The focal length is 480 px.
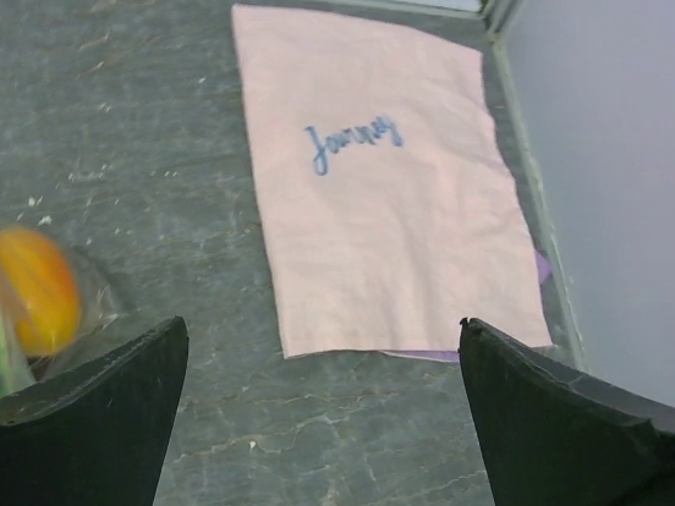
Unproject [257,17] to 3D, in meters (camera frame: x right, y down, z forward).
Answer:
(-0.093, -0.273, 0.560)

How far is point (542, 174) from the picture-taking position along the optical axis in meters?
0.567

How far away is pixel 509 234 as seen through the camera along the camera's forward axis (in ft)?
1.616

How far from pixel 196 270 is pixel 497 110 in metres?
0.414

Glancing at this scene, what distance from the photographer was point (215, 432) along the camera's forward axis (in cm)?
37.4

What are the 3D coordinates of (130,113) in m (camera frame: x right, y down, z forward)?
(-0.218, -0.147, 0.501)

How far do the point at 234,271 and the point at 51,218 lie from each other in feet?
0.573

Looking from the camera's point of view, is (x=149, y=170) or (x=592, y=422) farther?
(x=149, y=170)

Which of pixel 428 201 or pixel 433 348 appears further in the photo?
pixel 428 201

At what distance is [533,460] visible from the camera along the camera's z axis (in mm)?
96

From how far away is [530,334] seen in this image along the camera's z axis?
458mm

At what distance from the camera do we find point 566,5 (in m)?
0.553

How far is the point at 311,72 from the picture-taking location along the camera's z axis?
52.9cm

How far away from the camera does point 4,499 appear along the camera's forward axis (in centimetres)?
6.3

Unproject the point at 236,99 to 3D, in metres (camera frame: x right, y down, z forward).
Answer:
(-0.112, -0.170, 0.533)

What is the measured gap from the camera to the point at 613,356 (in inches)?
17.65

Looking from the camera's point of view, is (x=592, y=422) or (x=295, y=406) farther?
(x=295, y=406)

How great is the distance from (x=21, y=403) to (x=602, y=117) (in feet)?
1.776

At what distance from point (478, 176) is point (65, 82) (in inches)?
17.84

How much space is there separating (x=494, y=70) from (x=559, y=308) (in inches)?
13.20

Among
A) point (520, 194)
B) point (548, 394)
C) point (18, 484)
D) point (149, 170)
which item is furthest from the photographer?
point (520, 194)

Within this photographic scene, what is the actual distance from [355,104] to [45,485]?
0.499 meters

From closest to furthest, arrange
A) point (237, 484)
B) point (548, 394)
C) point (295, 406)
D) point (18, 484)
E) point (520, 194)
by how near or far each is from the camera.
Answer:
point (18, 484), point (548, 394), point (237, 484), point (295, 406), point (520, 194)
